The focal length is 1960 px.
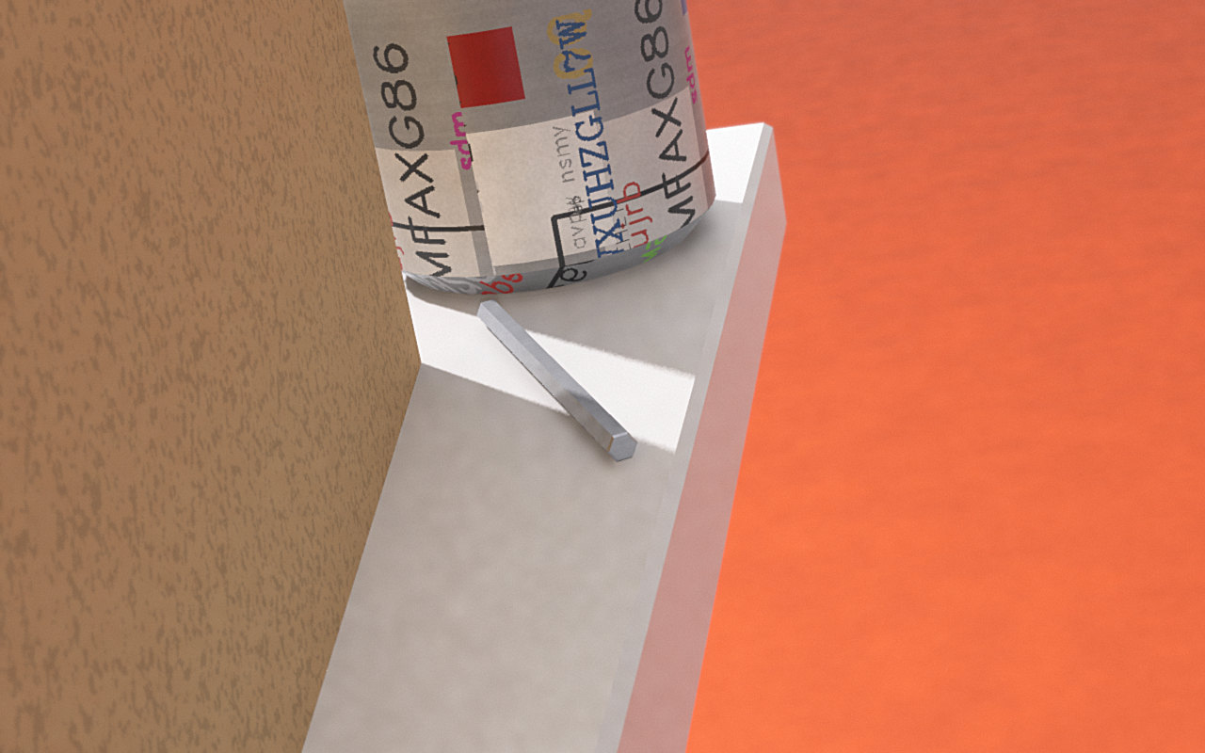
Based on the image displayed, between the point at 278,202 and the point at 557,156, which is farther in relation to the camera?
the point at 557,156

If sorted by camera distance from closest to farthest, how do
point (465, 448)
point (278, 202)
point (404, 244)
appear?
point (278, 202), point (465, 448), point (404, 244)

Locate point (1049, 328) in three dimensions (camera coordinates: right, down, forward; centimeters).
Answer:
(46.8, -5.0, 205.8)

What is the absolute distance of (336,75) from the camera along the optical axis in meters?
0.335

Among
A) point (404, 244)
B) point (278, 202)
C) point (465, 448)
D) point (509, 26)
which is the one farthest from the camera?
point (404, 244)

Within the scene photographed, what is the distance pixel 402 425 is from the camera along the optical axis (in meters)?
0.346

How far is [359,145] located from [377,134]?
0.057 meters

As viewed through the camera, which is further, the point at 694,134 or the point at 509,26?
the point at 694,134

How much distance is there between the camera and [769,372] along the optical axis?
6.821 feet

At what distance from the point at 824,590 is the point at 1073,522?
0.727 ft

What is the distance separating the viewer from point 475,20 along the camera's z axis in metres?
0.380

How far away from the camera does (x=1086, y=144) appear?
2.672 m

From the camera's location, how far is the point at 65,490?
0.178 m

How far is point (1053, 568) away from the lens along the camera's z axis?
1.569m

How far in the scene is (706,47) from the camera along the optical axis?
371.2 cm

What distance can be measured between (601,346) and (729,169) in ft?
0.377

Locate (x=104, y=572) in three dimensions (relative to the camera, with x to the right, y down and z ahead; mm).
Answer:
(-47, 18, 185)

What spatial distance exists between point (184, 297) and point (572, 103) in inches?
6.88

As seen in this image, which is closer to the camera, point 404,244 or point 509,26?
point 509,26

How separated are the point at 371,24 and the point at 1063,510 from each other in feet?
4.450

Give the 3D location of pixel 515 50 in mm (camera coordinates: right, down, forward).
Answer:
(-17, -64, 382)

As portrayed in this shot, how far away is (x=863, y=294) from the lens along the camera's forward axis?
7.411ft

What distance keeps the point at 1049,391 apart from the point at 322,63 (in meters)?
1.653
